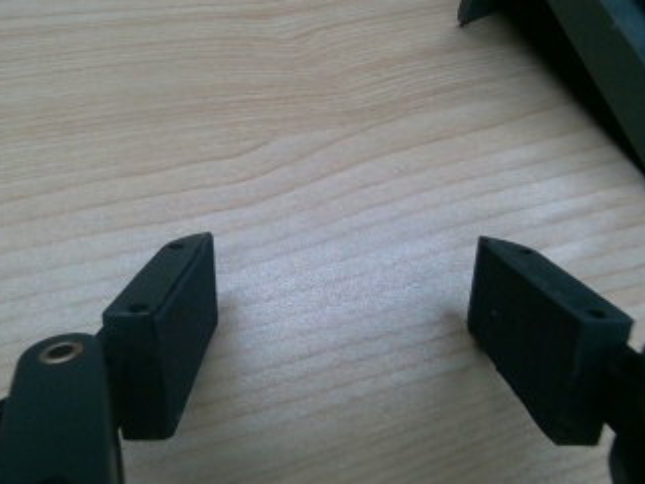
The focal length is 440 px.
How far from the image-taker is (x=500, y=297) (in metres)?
0.084

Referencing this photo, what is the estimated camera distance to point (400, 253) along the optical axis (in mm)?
120

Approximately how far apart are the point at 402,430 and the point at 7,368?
0.306ft

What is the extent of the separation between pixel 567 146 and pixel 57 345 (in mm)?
147

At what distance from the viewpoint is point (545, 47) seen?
0.163m

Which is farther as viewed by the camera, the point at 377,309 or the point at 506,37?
the point at 506,37

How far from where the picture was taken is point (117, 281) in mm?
111

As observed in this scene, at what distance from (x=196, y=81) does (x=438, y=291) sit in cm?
10.4

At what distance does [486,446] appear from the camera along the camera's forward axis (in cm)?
9.8

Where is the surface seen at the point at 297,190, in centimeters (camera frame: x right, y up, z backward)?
(-0.7, 1.5, -12.8)

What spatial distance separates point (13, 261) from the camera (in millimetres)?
112

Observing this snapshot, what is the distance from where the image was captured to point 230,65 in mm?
151

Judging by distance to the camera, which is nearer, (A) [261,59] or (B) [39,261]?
(B) [39,261]

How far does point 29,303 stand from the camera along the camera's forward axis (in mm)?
107

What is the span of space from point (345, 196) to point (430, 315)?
0.134ft

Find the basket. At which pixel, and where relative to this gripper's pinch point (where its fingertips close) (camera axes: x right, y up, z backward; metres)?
(641, 91), offset (0.085, 0.050, -0.013)

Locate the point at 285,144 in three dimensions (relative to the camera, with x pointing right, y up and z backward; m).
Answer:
(-0.012, 0.030, -0.136)

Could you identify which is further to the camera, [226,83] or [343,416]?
[226,83]
